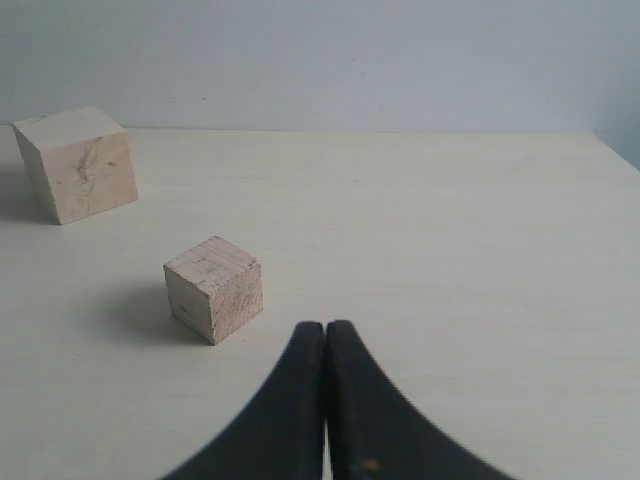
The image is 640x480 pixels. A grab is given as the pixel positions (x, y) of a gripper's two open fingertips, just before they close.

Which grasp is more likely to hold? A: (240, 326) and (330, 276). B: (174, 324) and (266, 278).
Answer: B

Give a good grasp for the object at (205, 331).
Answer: [[155, 309], [264, 278]]

